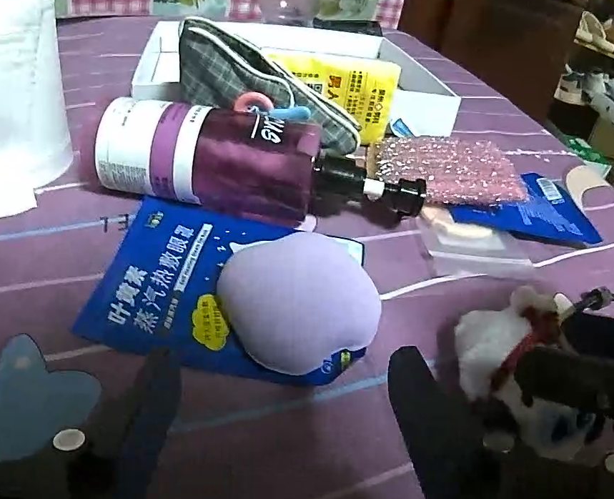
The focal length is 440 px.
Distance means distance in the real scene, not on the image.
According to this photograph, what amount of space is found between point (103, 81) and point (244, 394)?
0.350 metres

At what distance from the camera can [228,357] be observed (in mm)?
173

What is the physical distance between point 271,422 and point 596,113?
1.367 meters

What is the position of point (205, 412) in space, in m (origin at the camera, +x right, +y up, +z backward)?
(-0.038, -0.062, -0.156)

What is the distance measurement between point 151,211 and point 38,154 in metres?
0.088

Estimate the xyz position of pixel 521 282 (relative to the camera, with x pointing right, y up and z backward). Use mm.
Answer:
(128, -20, -238)

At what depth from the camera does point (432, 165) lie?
0.893ft

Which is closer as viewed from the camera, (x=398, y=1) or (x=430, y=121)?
(x=430, y=121)

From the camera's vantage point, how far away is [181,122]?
0.215m

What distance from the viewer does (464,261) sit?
242 millimetres

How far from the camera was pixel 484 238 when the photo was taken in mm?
262

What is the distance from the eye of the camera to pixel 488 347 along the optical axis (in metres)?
0.166

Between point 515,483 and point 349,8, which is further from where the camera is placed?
point 349,8

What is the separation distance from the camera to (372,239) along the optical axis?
249mm

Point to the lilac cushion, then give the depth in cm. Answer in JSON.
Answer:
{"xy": [298, 309], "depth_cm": 17.3}

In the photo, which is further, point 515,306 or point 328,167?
point 328,167

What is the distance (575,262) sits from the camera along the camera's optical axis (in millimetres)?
265

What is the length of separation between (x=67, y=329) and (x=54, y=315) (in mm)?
11
